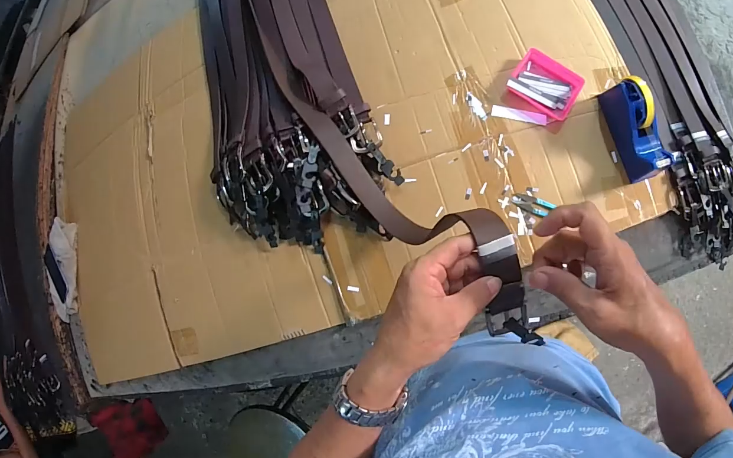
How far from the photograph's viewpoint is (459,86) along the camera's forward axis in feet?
1.743

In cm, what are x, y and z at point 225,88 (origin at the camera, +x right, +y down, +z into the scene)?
(-27.8, -25.4, 61.1)

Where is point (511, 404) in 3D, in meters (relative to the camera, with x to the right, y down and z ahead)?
(0.123, 0.161, 0.282)

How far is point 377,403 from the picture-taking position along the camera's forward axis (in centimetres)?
28.1

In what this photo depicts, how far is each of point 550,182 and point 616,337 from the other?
1.112ft

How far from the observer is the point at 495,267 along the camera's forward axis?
0.997 ft

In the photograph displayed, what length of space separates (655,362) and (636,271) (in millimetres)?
82

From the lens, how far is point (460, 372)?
1.148 feet

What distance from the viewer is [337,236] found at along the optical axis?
567mm

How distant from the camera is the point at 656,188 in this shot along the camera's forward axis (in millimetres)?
446

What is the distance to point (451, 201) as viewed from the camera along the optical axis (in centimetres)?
52.6

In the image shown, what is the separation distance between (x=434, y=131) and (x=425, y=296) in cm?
33.7

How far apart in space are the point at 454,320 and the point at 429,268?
0.046m

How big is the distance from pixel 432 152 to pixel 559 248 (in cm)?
31.8

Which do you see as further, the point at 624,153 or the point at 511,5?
the point at 511,5

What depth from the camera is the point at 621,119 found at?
17.20 inches

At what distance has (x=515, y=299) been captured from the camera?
324mm

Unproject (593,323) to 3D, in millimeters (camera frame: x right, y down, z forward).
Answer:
(157, 68, 214)

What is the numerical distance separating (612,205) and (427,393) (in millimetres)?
396
